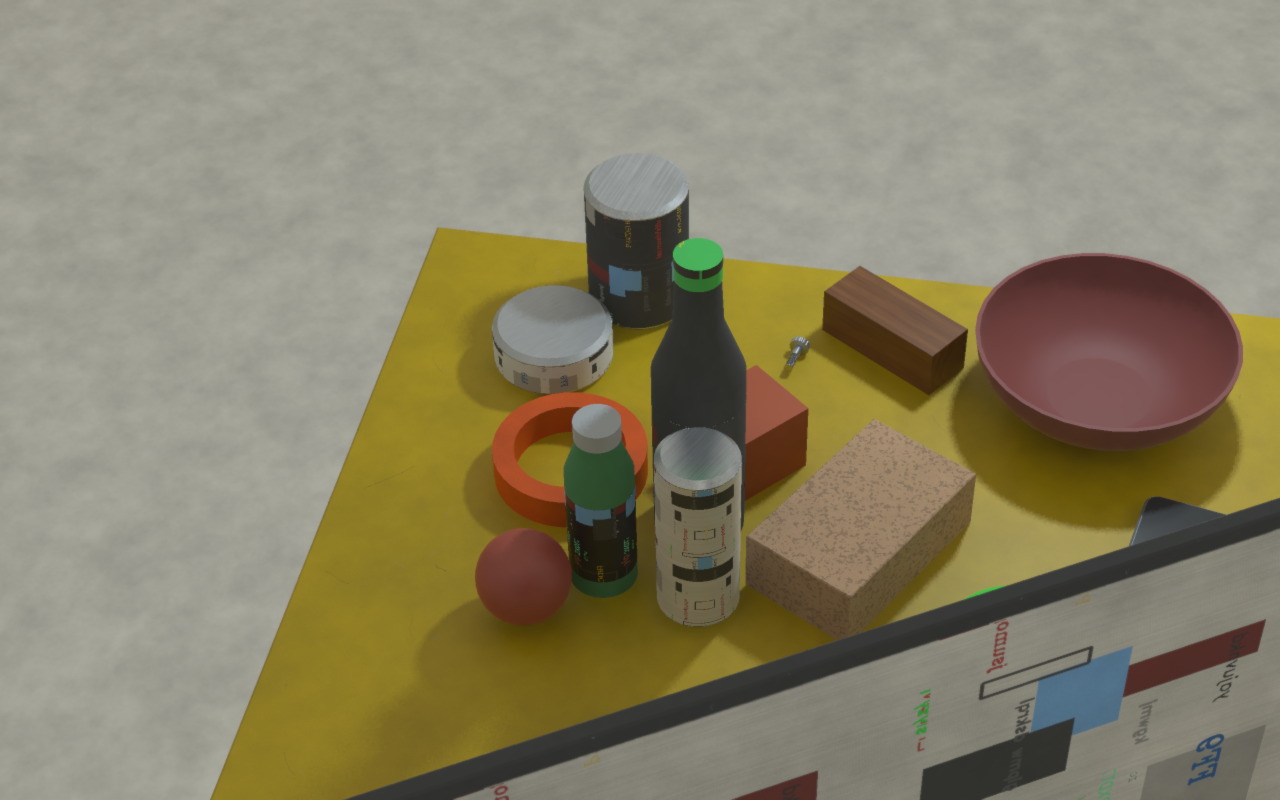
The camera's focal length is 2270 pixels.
- how far is the can at column 697, row 526 from the bowl at column 1107, row 350 in real life
Options: 20cm | 10cm | 40cm | 81cm
- 40cm
- Depth of the block at column 894, row 330 from the viewer?
Options: 268cm | 159cm
- 159cm
- In the actual world, the block at column 894, row 330 is how far from the spot at column 679, row 43?
Options: 188cm | 90cm
- 188cm
- camera to the spot at column 1129, row 253 distance pls
Options: 146cm | 1306cm | 303cm | 629cm
- 303cm
- What depth would a depth sensor at the camera report for the can at column 697, row 526?
Options: 72cm | 137cm
- 137cm
